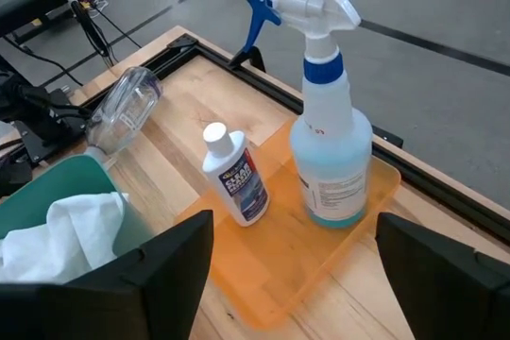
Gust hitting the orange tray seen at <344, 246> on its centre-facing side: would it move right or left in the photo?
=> Right
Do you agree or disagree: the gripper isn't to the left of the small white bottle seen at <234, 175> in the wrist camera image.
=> Agree
